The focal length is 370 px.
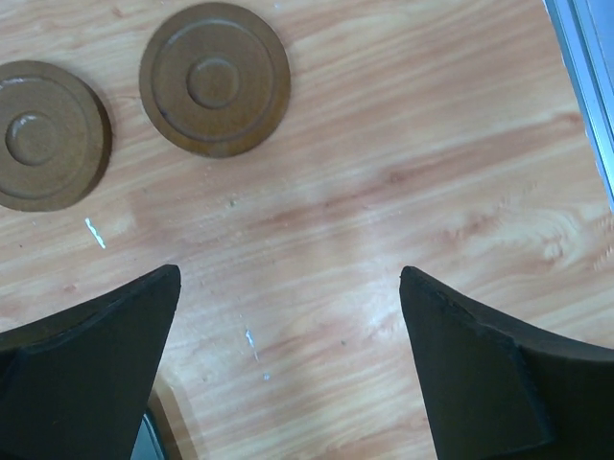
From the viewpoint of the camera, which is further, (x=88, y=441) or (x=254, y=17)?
(x=254, y=17)

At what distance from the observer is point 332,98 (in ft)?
0.906

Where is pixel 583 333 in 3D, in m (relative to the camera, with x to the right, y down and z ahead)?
(0.214, 0.082, 0.282)

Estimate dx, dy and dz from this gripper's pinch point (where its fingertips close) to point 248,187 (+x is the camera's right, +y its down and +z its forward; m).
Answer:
(-0.035, -0.050, 0.131)

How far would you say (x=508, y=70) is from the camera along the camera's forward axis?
0.274 m

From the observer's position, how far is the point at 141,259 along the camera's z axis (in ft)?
0.927

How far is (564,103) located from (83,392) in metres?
0.336

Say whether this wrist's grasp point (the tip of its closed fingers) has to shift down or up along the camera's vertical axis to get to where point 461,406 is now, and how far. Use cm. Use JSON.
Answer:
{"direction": "down", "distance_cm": 2.6}

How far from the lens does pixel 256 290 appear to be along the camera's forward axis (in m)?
0.283

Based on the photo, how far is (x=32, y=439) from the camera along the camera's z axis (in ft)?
0.238

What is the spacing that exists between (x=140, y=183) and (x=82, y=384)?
0.219 meters

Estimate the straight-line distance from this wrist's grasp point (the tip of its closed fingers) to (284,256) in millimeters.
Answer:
133

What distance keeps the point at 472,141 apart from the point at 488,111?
2.5 cm

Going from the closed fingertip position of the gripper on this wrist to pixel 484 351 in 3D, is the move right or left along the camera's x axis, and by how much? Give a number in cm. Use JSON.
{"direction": "right", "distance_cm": 4.6}

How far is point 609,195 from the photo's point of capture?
302mm

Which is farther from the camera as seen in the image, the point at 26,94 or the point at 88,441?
the point at 26,94

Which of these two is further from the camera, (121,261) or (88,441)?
(121,261)

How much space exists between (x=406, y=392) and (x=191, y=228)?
20.7 cm

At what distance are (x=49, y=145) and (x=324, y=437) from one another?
30.2 cm

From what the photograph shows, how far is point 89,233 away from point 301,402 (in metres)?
0.208

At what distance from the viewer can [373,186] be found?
27.9 centimetres

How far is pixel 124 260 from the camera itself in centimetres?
28.3

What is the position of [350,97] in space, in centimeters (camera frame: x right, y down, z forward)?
(3.4, -9.7, 27.6)

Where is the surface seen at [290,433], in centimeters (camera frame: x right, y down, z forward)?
(-1.1, 16.0, 28.8)

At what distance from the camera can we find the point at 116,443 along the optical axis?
101 mm
